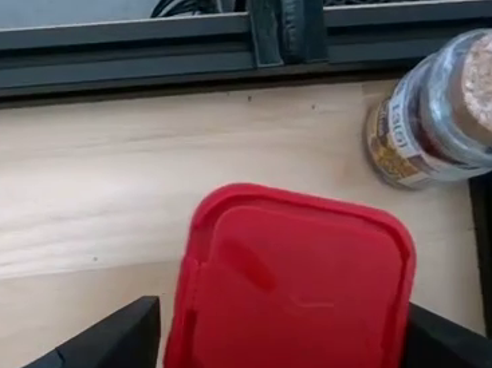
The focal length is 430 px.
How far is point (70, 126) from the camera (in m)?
0.163
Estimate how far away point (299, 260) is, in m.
0.085
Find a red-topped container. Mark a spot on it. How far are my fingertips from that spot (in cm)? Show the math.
Where the fingertips would meet: at (269, 310), depth ≈ 10.9 cm
Red-topped container: at (284, 343), depth ≈ 8.4 cm
Forward = object depth − fingertip depth = 8.4 − 10.9 = -2.5 cm
Right of the fingertips ≈ 0.1 cm
Down from the fingertips ≈ 0.2 cm
Distance = √(forward² + right² + down²) = √((-2.5)² + 0.1² + 0.2²) = 2.5 cm
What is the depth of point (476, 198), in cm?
16.9
